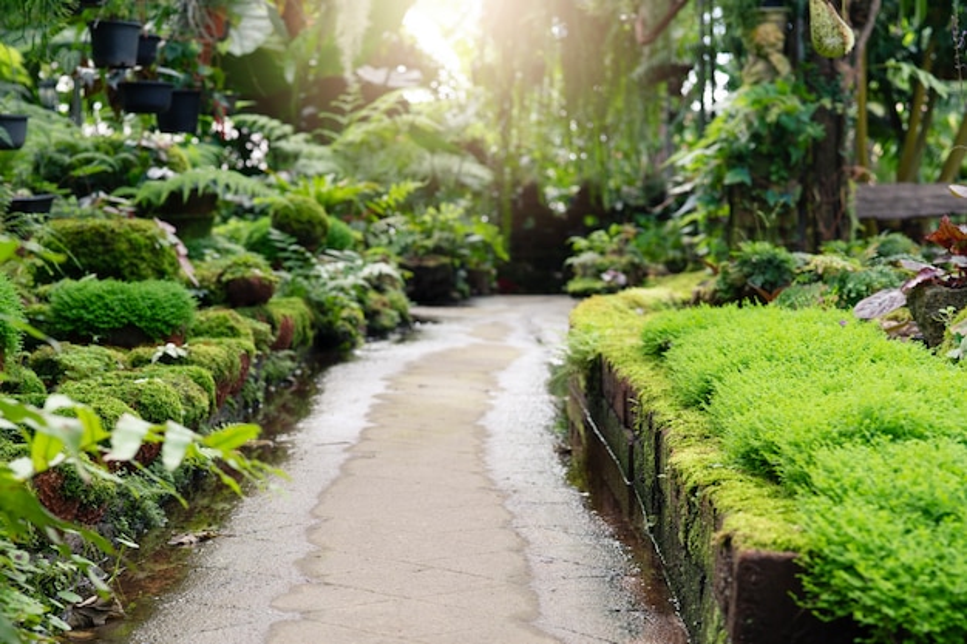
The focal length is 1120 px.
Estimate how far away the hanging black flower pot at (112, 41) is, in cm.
680.5
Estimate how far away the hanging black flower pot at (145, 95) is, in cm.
770.3
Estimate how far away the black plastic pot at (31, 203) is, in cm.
676.6
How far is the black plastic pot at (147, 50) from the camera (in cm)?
774.2
